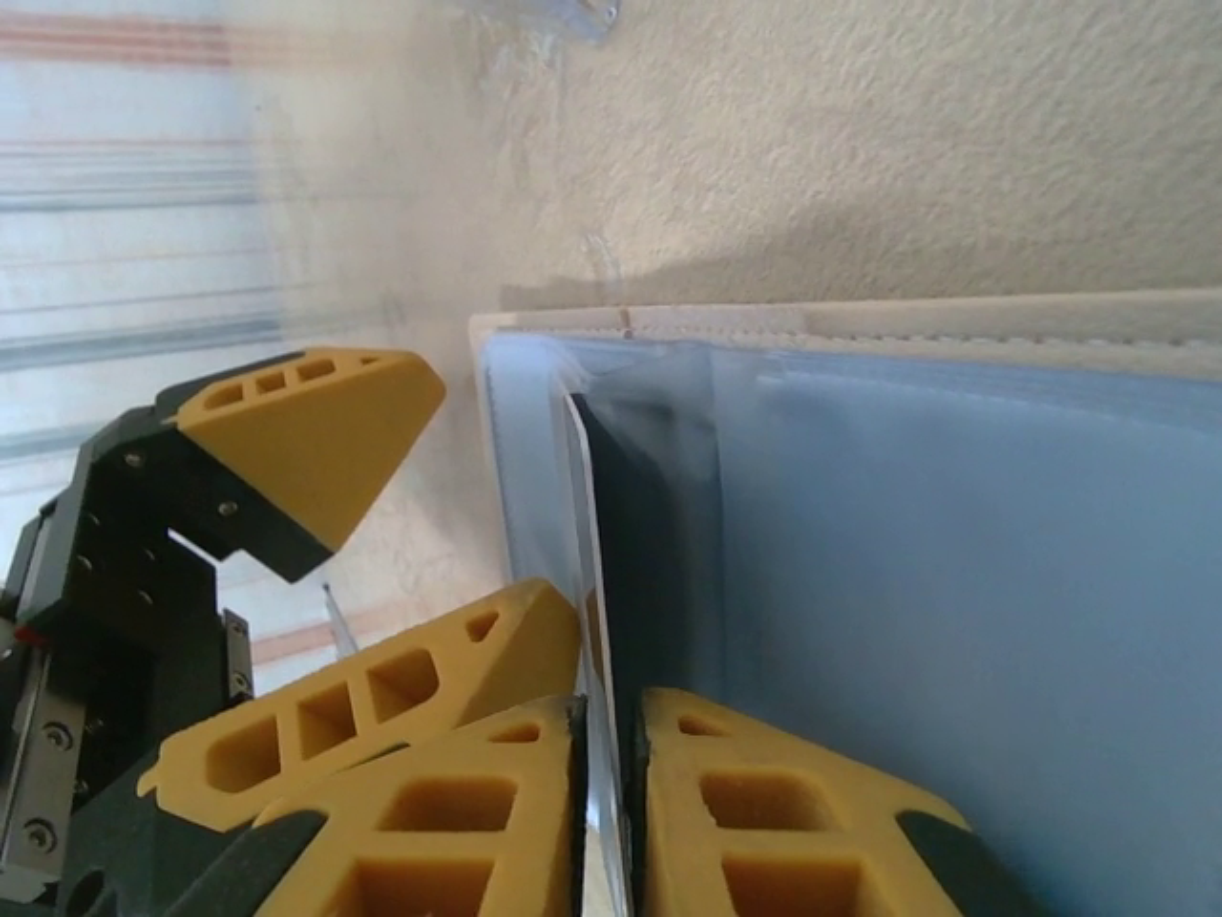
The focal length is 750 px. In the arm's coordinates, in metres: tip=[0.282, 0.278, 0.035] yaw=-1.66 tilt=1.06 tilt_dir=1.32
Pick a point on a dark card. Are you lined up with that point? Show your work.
Dark card: pixel (640, 518)
Where the gripper would land, going straight down: (714, 687)
Error right in the image ≈ -0.013 m
Error up in the image ≈ 0.020 m
Image right, in the arm's axes = (cos(yaw), sin(yaw)) = (cos(-1.66), sin(-1.66)) = (-0.089, -0.996)
Image up, in the arm's axes = (-sin(yaw), cos(yaw)) = (0.996, -0.089)
Move = error right × image right + error up × image up = -0.013 × (-0.089, -0.996) + 0.020 × (0.996, -0.089) = (0.021, 0.011) m
Goal = tip + move = (0.282, 0.278) + (0.021, 0.011) = (0.303, 0.289) m
Distance to move = √(0.021² + 0.011²) = 0.024 m
Lined up (within 0.02 m)? 0.024 ≥ 0.02, so no
